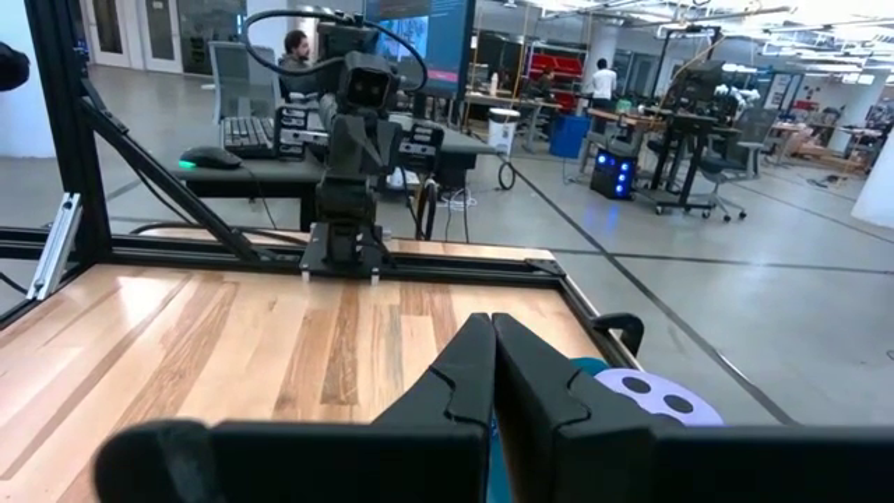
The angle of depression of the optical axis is 23°.
